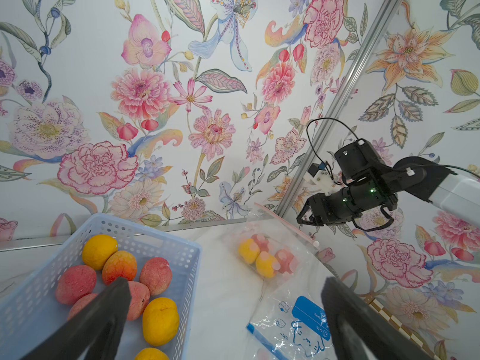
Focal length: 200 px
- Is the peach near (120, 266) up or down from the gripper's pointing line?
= down
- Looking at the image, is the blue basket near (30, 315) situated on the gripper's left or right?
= left
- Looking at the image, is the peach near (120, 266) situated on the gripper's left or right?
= left
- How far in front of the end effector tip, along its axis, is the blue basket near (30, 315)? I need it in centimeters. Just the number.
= 12.5
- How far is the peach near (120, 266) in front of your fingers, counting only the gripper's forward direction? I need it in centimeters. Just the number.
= 21.2
